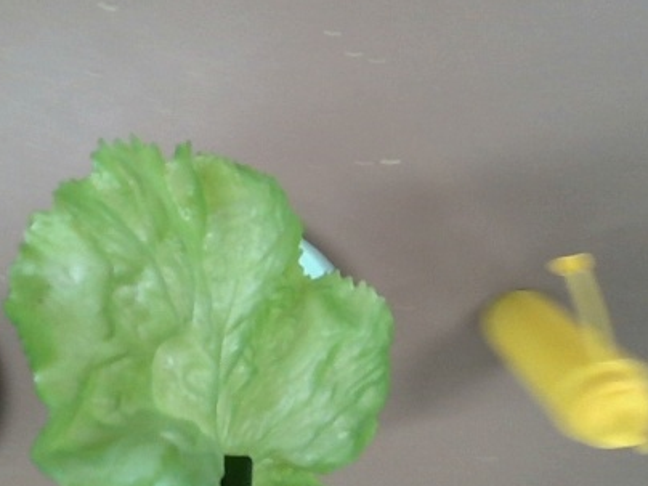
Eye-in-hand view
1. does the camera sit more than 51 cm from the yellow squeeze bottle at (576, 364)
Nope.
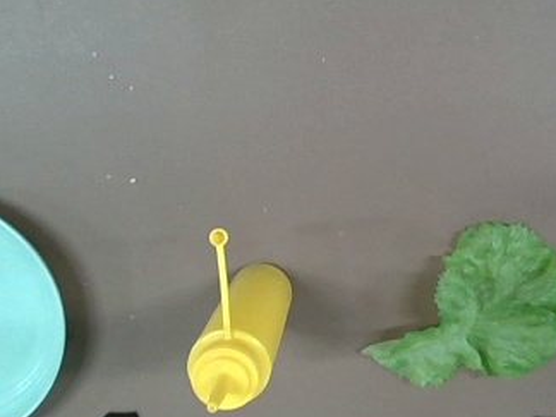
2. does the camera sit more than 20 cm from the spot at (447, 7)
Yep.
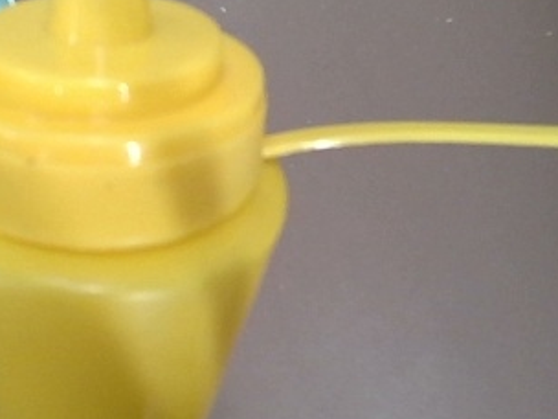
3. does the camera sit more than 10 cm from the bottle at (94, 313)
Nope.
